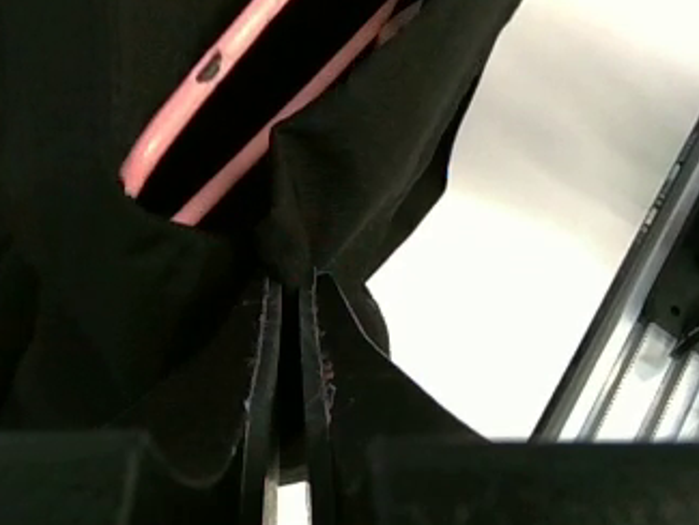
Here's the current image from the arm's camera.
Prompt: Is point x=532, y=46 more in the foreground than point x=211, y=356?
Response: No

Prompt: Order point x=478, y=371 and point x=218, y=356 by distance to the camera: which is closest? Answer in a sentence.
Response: That would be point x=218, y=356.

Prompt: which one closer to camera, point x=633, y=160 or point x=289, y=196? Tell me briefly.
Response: Should be point x=289, y=196.

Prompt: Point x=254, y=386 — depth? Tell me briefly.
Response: 9.3 centimetres, roughly.

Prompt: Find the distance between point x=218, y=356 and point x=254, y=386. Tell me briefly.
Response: Approximately 1.1 centimetres.

